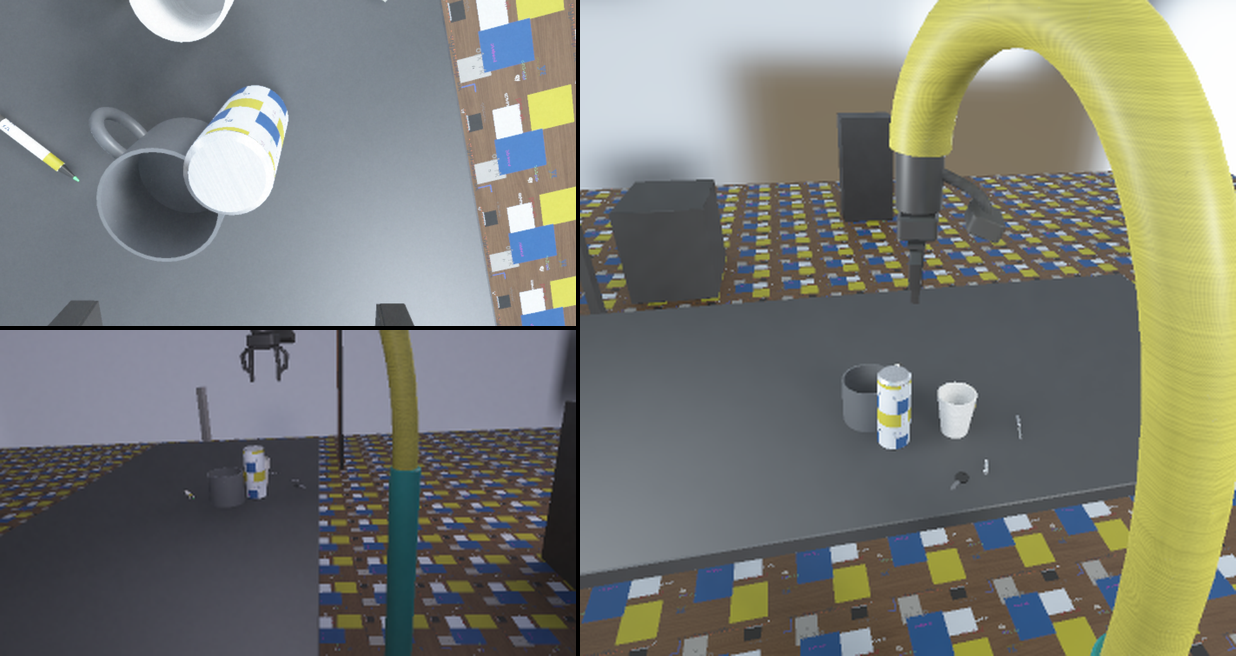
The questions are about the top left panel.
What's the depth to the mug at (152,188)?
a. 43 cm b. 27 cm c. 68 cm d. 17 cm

a. 43 cm

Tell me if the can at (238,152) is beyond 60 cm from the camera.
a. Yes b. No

b. No

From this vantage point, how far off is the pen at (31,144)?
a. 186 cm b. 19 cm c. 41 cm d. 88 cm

c. 41 cm

